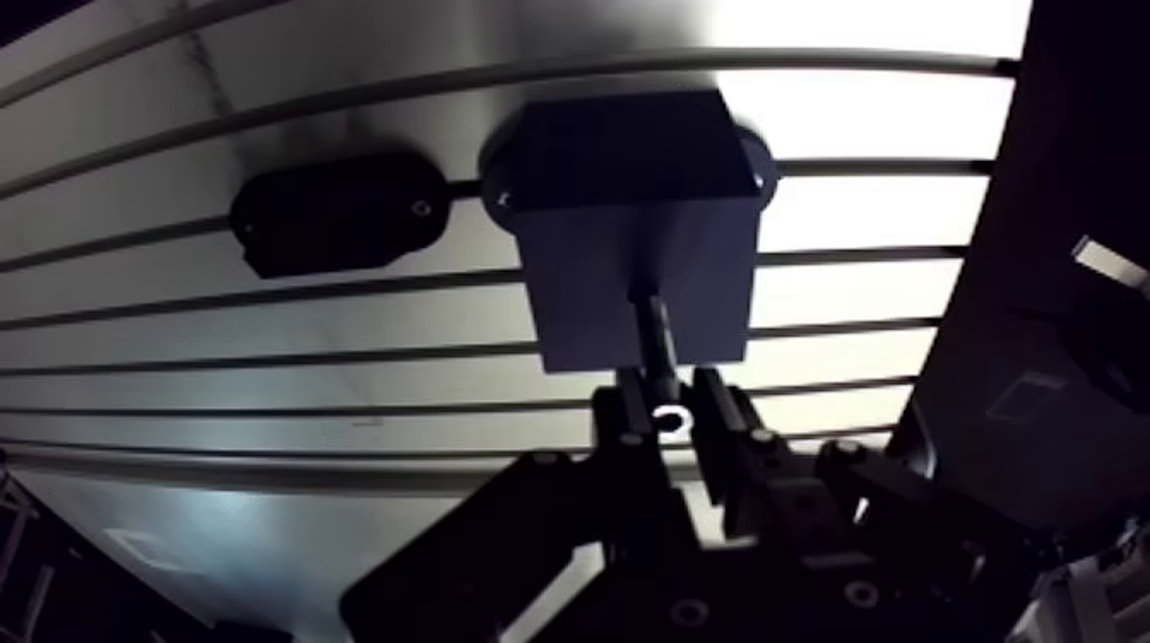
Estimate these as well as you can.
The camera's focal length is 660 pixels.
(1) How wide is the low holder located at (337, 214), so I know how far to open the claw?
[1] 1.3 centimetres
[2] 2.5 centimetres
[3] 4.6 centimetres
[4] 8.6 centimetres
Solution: 3
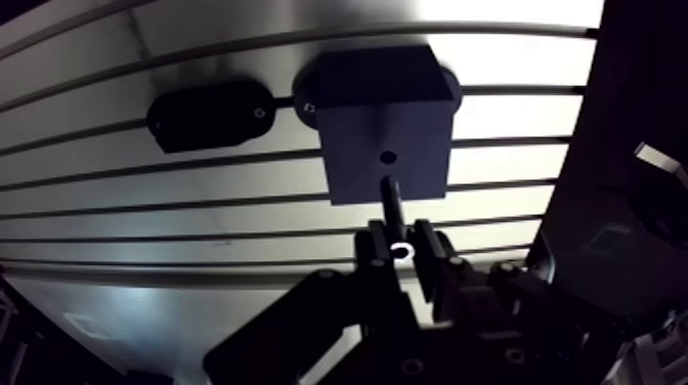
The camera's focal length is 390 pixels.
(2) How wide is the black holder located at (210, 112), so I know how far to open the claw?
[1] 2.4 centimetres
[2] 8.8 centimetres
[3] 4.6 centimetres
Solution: 3
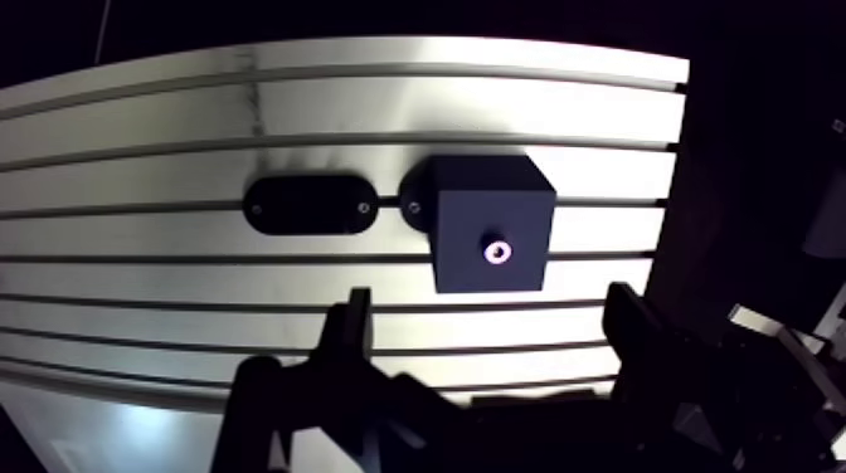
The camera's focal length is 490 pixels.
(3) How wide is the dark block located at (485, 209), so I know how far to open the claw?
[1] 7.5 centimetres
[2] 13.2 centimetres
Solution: 1
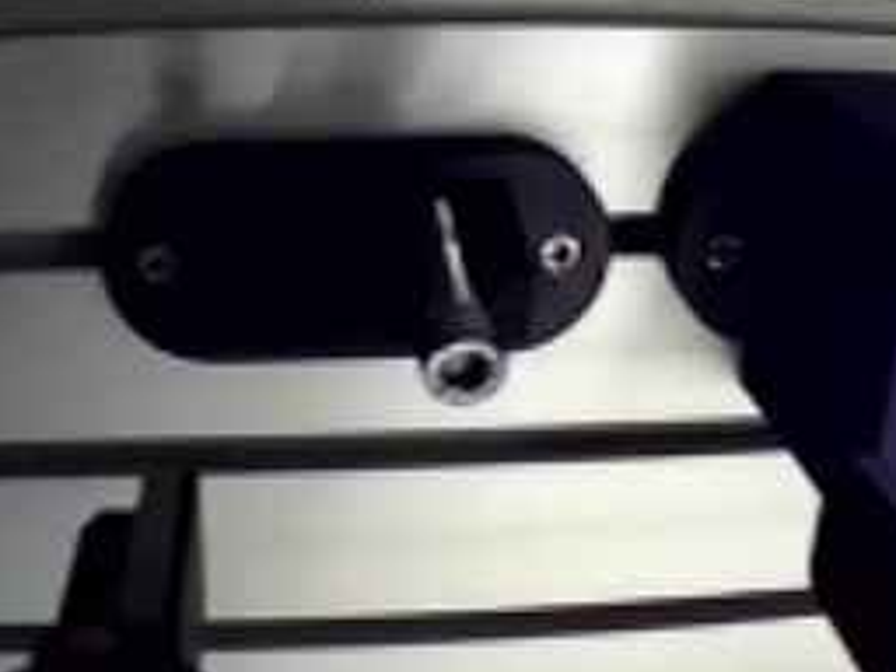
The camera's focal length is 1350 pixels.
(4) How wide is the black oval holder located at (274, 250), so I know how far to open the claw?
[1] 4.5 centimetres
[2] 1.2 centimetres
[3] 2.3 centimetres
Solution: 1
